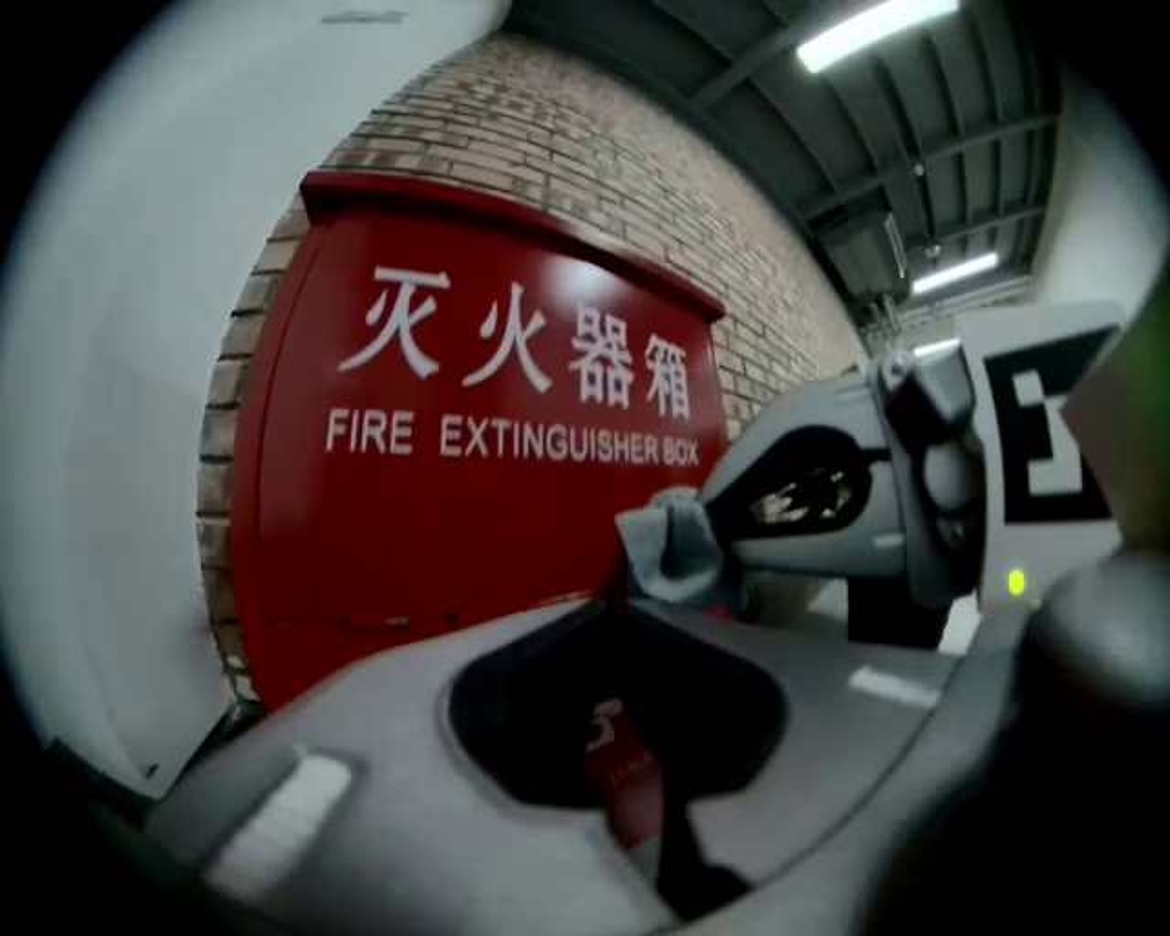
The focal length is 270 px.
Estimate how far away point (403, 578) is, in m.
0.106
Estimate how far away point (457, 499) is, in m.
0.123
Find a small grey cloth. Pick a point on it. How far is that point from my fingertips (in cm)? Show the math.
Where the fingertips would meet: at (613, 591), depth ≈ 11.0 cm
Small grey cloth: at (677, 556), depth ≈ 12.6 cm
Ahead = object depth - fingertip depth = 12.6 - 11.0 = 1.6 cm
Right of the fingertips ≈ 3.2 cm
Down from the fingertips ≈ -0.9 cm
Total distance = √(ahead² + right² + down²) = √(1.6² + 3.2² + (-0.9)²) = 3.7 cm
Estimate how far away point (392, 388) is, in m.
0.111
